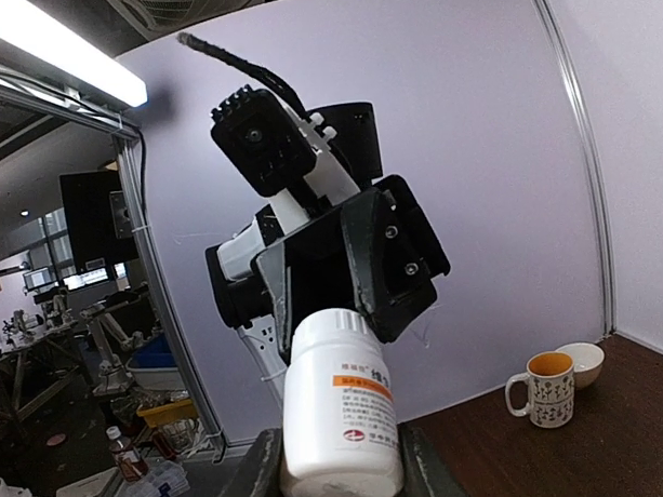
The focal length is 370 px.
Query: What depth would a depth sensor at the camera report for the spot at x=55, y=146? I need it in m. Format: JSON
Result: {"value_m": 3.22}
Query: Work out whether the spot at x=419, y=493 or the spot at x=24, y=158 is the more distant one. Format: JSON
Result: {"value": "spot at x=24, y=158"}
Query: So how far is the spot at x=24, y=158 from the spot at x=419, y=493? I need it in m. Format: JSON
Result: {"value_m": 4.86}
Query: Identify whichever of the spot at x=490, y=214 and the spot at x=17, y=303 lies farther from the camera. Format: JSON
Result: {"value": "spot at x=17, y=303"}
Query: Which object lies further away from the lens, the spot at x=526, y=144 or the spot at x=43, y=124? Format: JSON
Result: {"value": "spot at x=43, y=124"}
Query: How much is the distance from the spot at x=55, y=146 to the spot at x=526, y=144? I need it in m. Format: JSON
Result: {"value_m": 4.44}
